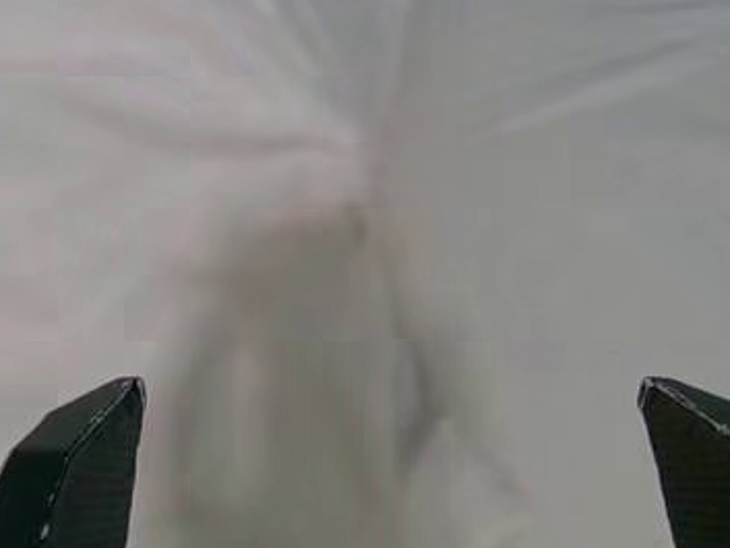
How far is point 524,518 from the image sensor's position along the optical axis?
0.303 meters

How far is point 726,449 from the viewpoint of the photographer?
3.63 inches

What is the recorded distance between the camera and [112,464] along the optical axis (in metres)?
0.097

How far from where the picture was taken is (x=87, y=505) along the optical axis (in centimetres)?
8.6

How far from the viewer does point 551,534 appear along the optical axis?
30.1cm

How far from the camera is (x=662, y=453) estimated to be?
109mm

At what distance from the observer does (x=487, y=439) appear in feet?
1.049

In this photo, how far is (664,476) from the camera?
108 millimetres

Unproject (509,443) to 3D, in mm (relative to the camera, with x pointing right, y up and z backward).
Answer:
(55, -65, -320)

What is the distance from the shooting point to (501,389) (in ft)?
1.100

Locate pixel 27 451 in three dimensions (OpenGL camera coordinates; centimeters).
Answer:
(-3.6, -1.9, -8.6)

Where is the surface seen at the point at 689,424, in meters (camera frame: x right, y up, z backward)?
(0.039, -0.018, -0.102)
